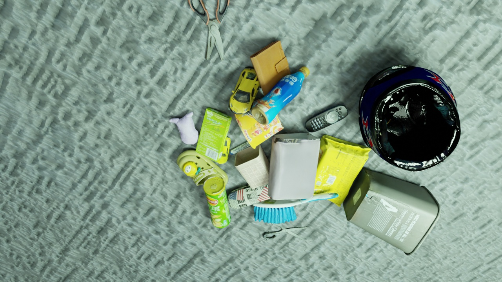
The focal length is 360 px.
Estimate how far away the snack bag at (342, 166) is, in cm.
117.2
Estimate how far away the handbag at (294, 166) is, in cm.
112.0
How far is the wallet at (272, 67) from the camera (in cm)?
101.8
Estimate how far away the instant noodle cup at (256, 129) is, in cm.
107.1
